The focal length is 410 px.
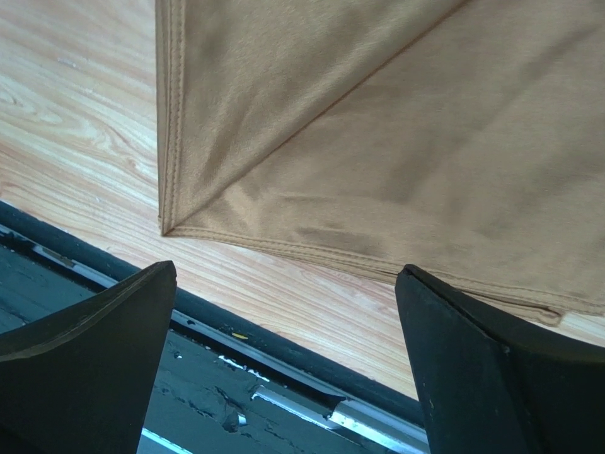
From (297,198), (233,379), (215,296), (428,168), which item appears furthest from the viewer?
(233,379)

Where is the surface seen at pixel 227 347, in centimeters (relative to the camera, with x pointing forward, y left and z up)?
(29.1, 5.5, -8.7)

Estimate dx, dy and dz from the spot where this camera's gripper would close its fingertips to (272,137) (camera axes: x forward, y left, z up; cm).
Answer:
(6.8, 0.9, 6.5)

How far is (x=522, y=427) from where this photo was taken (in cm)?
7.1

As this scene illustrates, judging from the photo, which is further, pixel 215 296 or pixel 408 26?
pixel 215 296

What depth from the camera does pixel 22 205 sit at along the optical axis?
284 millimetres

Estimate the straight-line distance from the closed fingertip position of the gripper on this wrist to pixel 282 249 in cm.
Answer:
9.6

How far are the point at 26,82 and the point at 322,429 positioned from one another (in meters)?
0.305

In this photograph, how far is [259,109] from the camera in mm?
213

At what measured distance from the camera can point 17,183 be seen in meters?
0.276

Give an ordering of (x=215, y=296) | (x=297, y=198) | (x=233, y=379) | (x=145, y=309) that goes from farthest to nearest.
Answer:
(x=233, y=379), (x=215, y=296), (x=297, y=198), (x=145, y=309)

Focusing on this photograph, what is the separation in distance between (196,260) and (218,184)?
58 mm

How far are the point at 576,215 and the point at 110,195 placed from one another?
26.4 cm

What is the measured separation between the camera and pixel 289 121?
8.34 inches

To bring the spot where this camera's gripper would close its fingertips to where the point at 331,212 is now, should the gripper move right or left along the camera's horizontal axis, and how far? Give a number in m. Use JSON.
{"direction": "right", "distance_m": 0.023}

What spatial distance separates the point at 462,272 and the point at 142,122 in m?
0.199

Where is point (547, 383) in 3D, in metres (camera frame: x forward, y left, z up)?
(0.064, -0.038, -0.024)

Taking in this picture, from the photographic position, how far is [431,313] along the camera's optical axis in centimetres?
11.5

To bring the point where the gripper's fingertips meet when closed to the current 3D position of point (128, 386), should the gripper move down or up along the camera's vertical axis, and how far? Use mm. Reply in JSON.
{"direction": "down", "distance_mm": 26}

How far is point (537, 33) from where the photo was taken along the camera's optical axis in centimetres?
17.1

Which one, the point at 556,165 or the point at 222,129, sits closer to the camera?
the point at 556,165

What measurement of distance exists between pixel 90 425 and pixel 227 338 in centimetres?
20.5

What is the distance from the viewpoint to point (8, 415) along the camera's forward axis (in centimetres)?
6.1

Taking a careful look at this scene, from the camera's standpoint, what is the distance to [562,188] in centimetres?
19.3

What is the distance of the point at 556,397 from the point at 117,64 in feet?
0.800

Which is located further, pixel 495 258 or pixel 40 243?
pixel 40 243

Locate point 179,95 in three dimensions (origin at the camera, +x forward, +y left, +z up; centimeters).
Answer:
(22.1, 6.8, 7.3)
